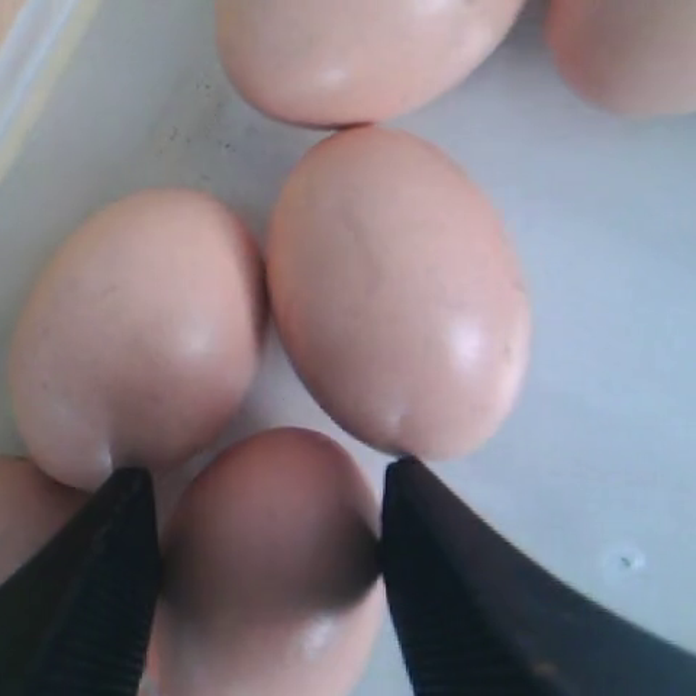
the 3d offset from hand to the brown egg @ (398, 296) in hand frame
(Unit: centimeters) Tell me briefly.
The move is 1.9 cm to the right, 4.0 cm up and 0.2 cm back.
